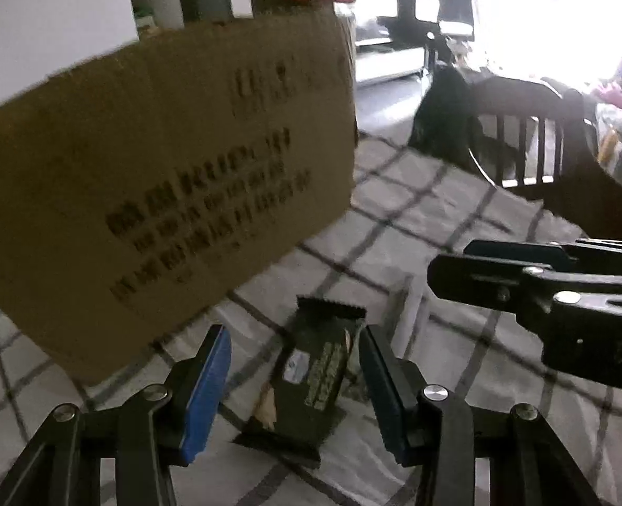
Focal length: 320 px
> For this image, determine the depth of point (242, 406). (Unit: cm)
14.9 cm
> For this image, determine the depth of point (295, 59). (Unit: cm)
13.8 cm
> For this image, determine the depth of point (318, 489). (Unit: cm)
11.7 cm
> For this image, determine the depth of point (488, 194). (Unit: cm)
26.2 cm
